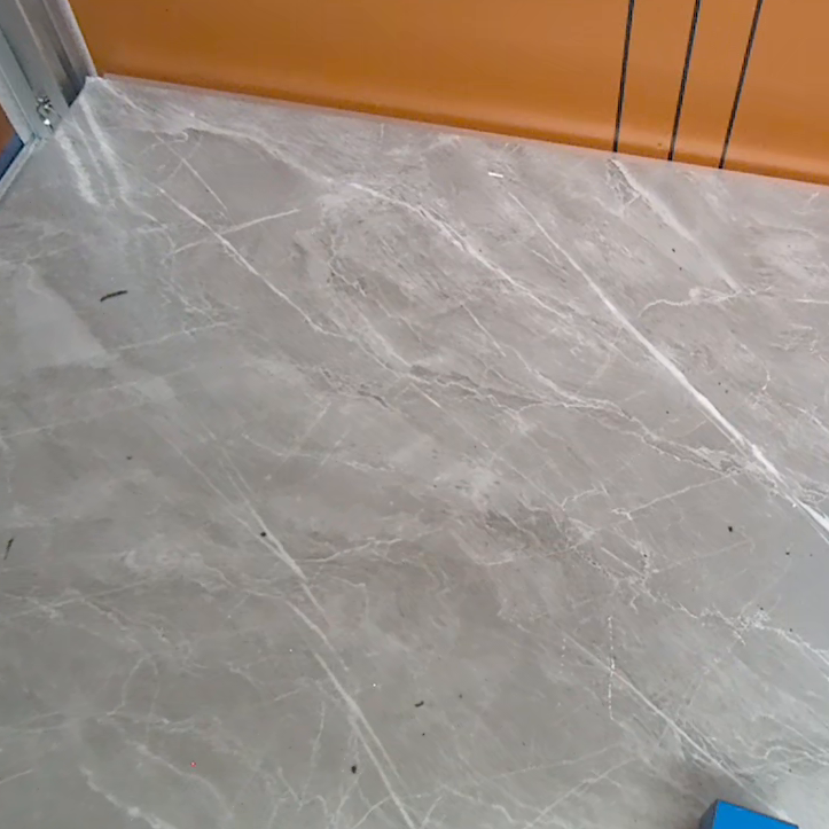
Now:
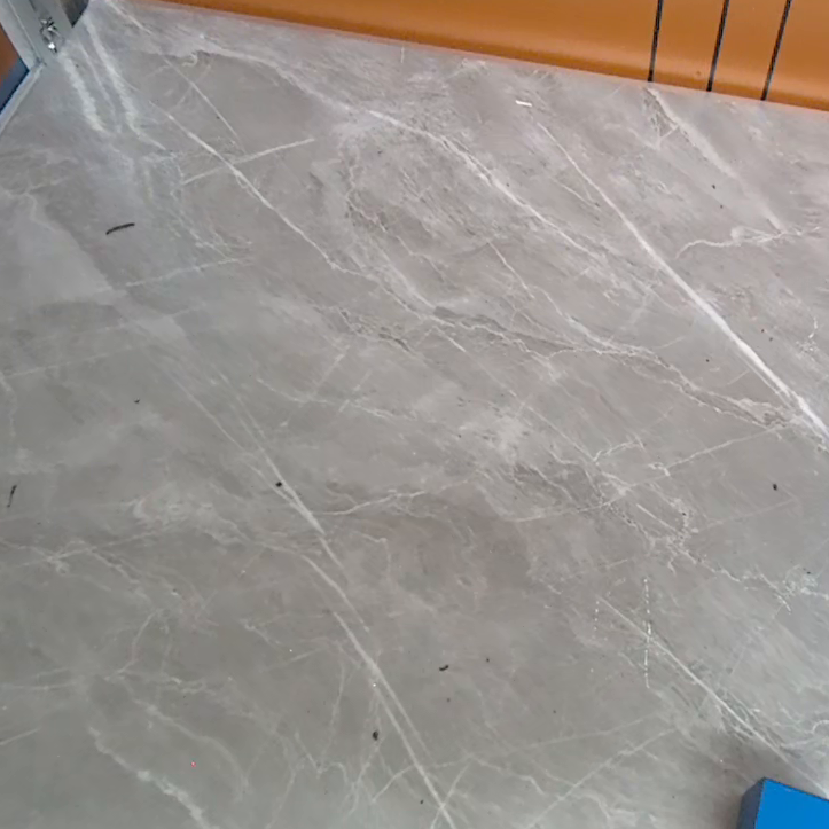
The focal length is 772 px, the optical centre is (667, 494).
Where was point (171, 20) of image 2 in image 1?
[163, 99]
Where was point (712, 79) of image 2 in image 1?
[672, 150]
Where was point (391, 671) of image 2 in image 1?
[369, 708]
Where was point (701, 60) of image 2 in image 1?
[662, 132]
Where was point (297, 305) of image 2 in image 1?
[281, 366]
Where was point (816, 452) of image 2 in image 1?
[769, 496]
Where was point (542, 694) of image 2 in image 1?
[512, 727]
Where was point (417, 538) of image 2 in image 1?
[394, 582]
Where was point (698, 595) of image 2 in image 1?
[659, 632]
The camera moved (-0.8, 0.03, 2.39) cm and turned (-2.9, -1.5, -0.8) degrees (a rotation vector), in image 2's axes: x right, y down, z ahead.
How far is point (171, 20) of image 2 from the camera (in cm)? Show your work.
Same point in image 1: (163, 99)
Lens distortion: small, but non-square pixels can throw off triangulation
Depth by eye ≈ 41.7 cm
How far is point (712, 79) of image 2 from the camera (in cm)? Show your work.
Same point in image 1: (672, 150)
Lens distortion: small, but non-square pixels can throw off triangulation
Depth by eye ≈ 48.5 cm
